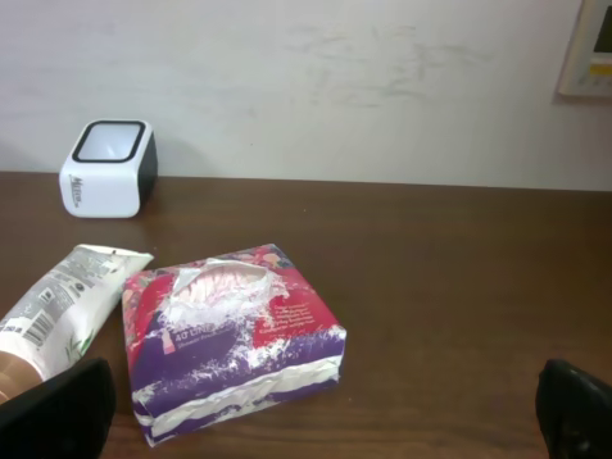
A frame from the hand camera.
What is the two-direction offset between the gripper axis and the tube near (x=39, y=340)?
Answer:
17.8 centimetres to the left and 10.1 centimetres down
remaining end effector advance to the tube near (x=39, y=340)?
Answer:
13.5 centimetres
